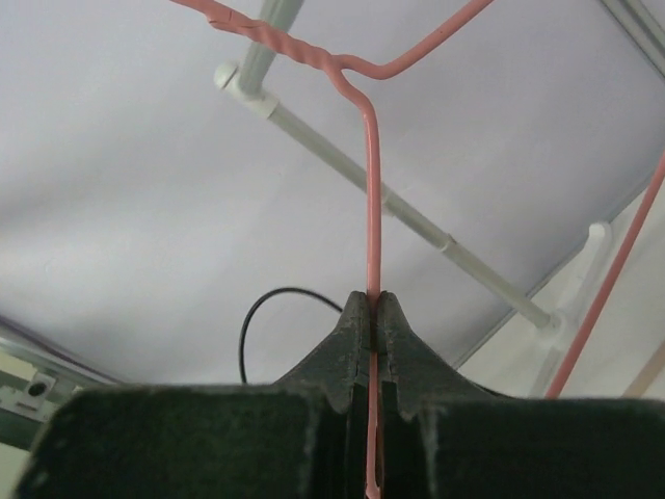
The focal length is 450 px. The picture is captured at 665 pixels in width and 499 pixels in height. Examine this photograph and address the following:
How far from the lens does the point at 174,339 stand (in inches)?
34.23

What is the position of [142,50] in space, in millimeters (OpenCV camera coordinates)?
(-260, -276, 648)

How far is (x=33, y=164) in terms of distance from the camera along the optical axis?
28.37 inches

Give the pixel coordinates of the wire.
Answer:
[372,187]

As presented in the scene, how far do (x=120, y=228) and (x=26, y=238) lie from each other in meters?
0.150

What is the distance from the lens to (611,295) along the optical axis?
0.594 meters

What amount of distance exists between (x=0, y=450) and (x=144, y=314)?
27.5 cm

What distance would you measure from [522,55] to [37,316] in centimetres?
92.2

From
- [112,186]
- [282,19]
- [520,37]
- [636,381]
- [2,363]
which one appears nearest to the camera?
[282,19]

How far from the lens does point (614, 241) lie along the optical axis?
0.642 meters

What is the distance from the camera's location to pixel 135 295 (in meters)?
0.825

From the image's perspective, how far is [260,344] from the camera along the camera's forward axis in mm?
876

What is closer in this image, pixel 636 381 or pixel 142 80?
pixel 636 381

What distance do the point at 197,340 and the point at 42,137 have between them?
0.413 m

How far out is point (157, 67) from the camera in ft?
2.153

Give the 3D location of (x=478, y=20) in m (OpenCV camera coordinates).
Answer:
(0.210, -0.329, 0.621)

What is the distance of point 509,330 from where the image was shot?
735 millimetres

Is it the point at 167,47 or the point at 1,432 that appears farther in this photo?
the point at 1,432
